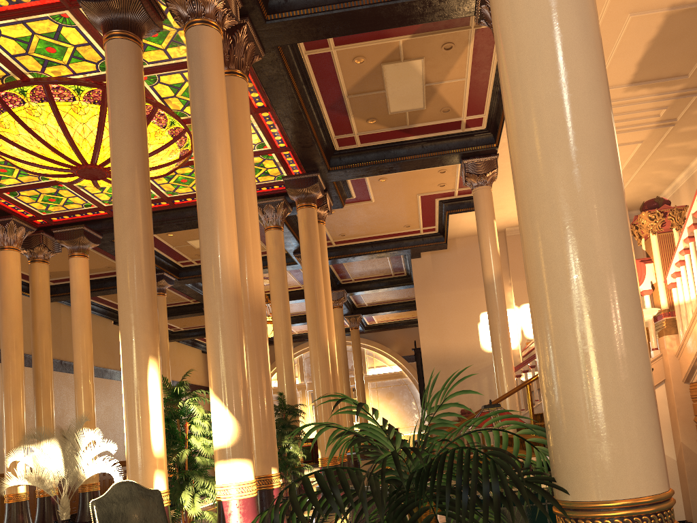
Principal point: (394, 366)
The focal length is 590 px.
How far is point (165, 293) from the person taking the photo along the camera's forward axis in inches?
595

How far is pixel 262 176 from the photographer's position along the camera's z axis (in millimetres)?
10981

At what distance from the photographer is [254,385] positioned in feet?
20.3

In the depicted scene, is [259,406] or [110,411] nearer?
[259,406]

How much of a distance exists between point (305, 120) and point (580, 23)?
7.51 m

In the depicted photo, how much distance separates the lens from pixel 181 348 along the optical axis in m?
25.2

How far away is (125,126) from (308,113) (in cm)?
355

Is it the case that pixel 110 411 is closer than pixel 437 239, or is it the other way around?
pixel 437 239

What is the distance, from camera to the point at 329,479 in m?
1.80

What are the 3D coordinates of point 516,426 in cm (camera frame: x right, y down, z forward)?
(42, 20, 202)

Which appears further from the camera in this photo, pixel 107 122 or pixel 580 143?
pixel 107 122

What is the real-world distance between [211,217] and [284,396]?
5.82 meters

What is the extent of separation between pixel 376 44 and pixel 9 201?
24.3ft

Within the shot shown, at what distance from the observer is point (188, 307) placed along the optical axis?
19.6 meters

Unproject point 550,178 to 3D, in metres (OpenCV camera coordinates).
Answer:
(0.48, -0.59, 1.87)

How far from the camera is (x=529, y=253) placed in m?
1.94

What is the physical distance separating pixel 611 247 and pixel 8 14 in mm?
7539

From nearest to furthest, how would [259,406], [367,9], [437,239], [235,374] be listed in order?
[235,374] → [259,406] → [367,9] → [437,239]

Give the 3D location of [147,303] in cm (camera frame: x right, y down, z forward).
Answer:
(-234, -60, 556)

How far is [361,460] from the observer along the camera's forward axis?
13.7 m

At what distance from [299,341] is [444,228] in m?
14.1

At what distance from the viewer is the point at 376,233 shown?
14892 mm

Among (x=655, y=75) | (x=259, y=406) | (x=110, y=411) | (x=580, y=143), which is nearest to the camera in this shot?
(x=580, y=143)
